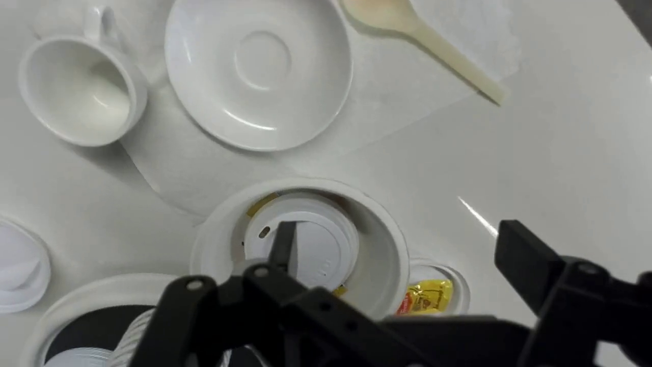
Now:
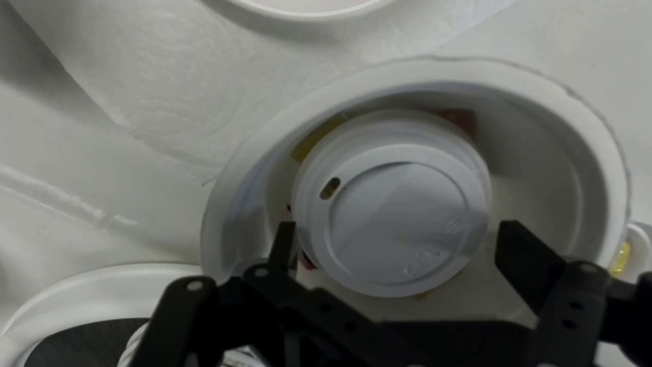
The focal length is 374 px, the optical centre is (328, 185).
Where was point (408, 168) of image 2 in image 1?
[306, 224]
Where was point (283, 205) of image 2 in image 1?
[239, 242]
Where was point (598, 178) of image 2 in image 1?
[388, 235]
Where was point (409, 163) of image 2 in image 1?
[307, 221]
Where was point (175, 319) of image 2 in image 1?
on the gripper
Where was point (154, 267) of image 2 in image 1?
[153, 275]
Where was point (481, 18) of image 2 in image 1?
[347, 152]
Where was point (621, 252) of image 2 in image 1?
[443, 285]
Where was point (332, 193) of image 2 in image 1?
[265, 235]
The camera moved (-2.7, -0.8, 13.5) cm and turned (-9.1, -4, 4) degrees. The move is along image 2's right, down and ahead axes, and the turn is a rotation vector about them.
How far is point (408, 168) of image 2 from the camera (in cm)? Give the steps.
Same point in image 1: (306, 224)
Lens distortion: small
Without the rotation = (306, 224) rotated by (9.1, 4, -4) degrees = (333, 165)
Shift in x = 333 − 408 = -75 px
Pixels from centre = 333 − 328 = 5 px
Depth = (focal length × move right − pixels from centre × move ahead) ÷ shift = (374 × (-2.7) − 5 × 13.5) ÷ (-75) = (-1009.8 − 67.5) ÷ (-75) = -1077.3 ÷ (-75) = 14.4 cm
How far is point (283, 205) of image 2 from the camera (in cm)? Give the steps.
Same point in image 1: (239, 242)
Lens distortion: small
Without the rotation = (239, 242) rotated by (9.1, 4, -4) degrees = (269, 187)
Shift in y = 187 − 205 = -18 px
Pixels from centre = 187 − 185 = 2 px
Depth = (focal length × move down − pixels from centre × move ahead) ÷ shift = (374 × (-0.8) − 2 × 13.5) ÷ (-18) = (-299.2 − 27) ÷ (-18) = -326.2 ÷ (-18) = 18.1 cm
